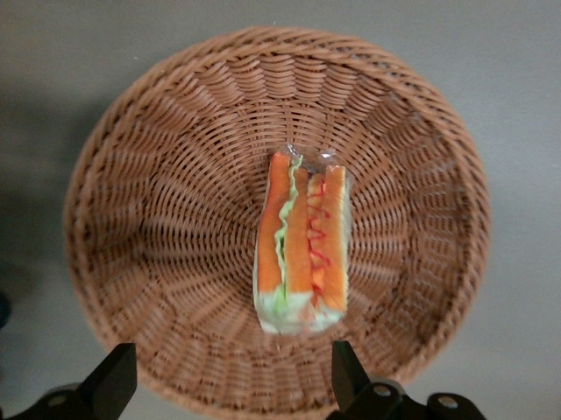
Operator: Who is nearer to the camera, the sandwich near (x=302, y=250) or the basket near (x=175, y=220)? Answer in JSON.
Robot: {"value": "sandwich"}
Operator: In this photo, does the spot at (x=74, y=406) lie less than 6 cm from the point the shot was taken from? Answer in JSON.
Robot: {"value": false}
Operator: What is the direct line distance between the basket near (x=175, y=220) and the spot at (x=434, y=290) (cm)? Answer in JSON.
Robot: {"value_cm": 20.7}
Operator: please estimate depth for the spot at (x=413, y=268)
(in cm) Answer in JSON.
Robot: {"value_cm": 27.9}
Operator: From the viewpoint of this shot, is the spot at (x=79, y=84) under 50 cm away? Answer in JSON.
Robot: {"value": true}
